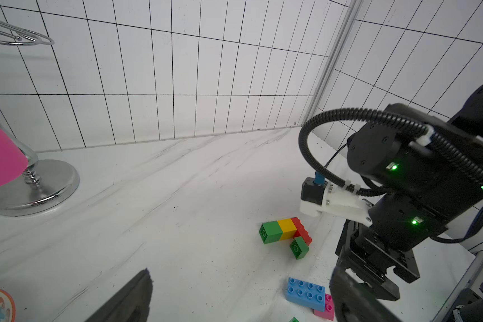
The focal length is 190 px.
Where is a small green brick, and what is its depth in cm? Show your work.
Pixel: (269, 230)
Opposite edges: (260, 234), (281, 229)
Size in pixels = √((281 - 260)² + (234 - 229)²) = 22 px
True size ≈ 4.7 cm
Distance from the camera = focal length × true size / size in pixels = 190 × 4.7 / 22 = 40.6 cm
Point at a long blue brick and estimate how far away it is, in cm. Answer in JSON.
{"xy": [305, 294], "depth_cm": 8.5}
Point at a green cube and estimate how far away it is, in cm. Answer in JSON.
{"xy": [299, 248], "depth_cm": 39.7}
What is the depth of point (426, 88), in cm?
56.8
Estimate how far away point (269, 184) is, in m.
0.564
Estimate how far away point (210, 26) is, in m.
0.517
